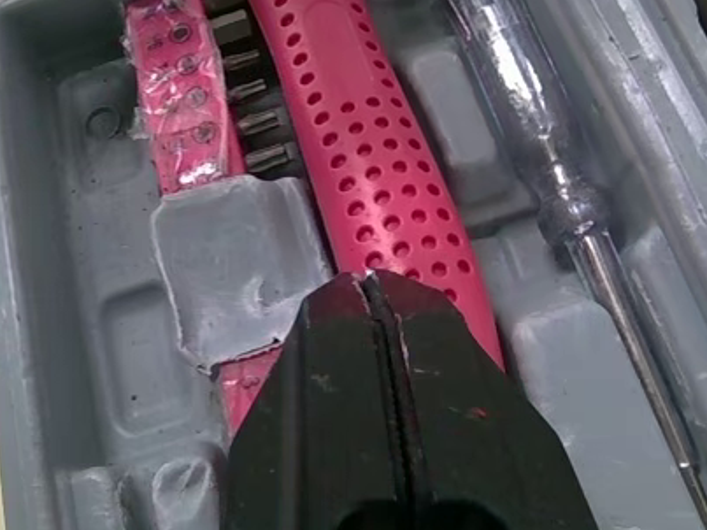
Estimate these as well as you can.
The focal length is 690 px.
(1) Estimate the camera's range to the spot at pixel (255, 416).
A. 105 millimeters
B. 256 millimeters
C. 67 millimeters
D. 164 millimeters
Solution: C.
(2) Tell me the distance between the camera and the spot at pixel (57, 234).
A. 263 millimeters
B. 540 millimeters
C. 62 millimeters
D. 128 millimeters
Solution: D.
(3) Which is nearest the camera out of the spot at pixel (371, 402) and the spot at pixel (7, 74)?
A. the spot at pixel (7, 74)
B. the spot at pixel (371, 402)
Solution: B.
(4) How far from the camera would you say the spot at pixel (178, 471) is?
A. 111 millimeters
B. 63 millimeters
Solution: A.
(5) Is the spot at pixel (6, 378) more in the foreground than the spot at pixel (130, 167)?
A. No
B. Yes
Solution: B.
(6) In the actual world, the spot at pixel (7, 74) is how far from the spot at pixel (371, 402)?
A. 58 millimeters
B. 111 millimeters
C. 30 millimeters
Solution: B.
